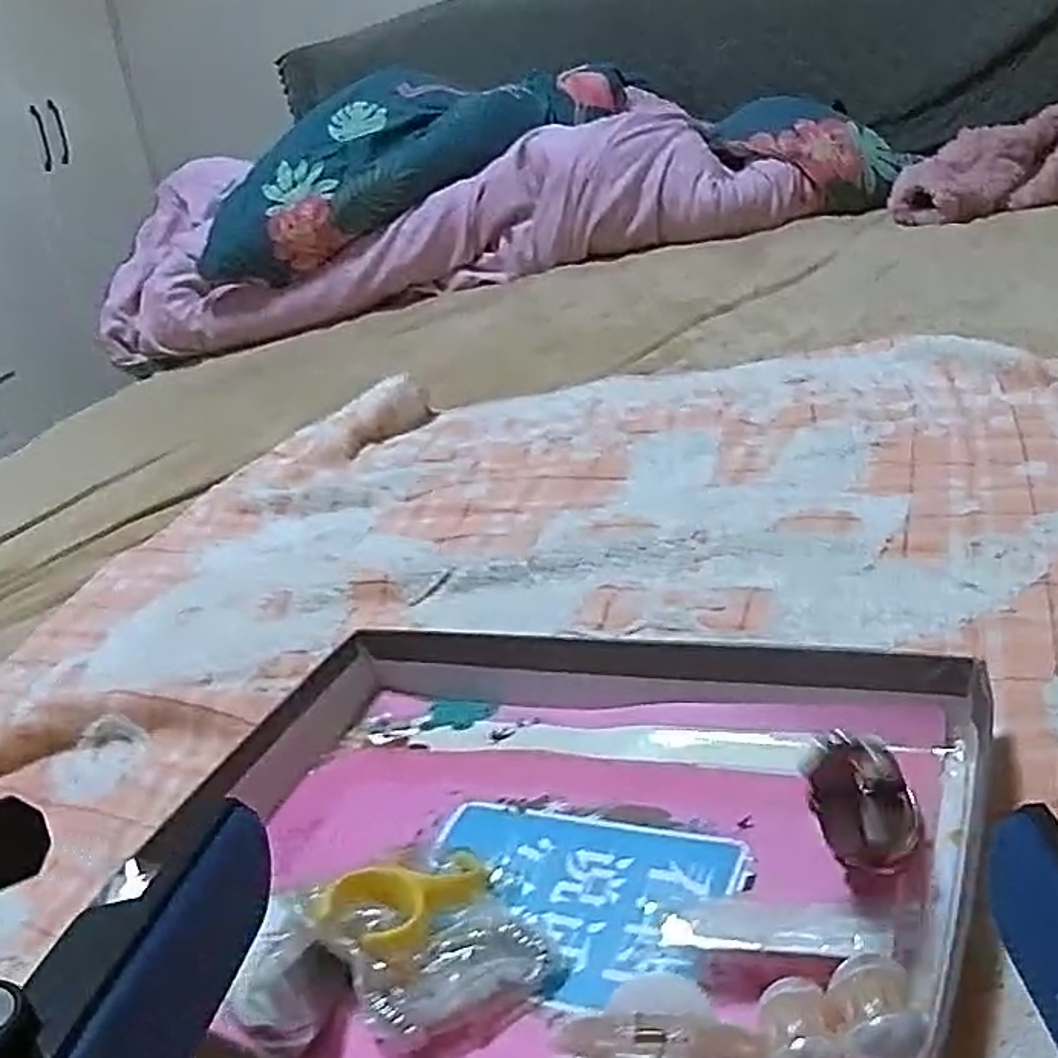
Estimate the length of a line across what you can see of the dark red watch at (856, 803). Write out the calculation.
Actual size ≈ 3.3 cm
Edge pixels: (818, 823), (905, 780)
Apparent size = √((905 - 818)² + (823 - 780)²) = 97 px
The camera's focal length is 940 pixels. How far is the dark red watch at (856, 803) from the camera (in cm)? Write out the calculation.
Depth = focal length · actual size / apparent size = 940 · 3.3 / 97 = 32.0 cm
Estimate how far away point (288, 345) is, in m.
1.52
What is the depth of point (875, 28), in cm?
172.0
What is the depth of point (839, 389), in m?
0.73
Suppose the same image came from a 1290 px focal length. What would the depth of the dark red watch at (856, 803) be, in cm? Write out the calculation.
Depth = focal length · actual size / apparent size = 1290 · 3.3 / 97 = 43.9 cm
